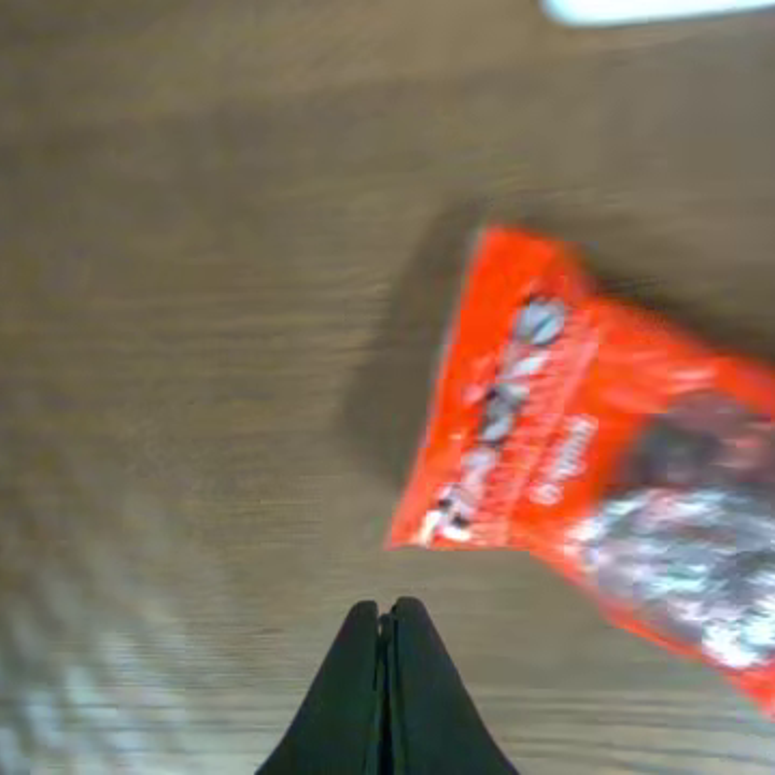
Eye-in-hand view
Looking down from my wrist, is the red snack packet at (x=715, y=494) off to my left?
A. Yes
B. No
B
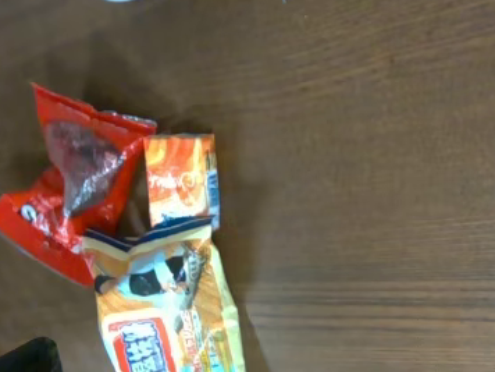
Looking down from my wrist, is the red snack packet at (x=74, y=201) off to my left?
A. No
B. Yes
B
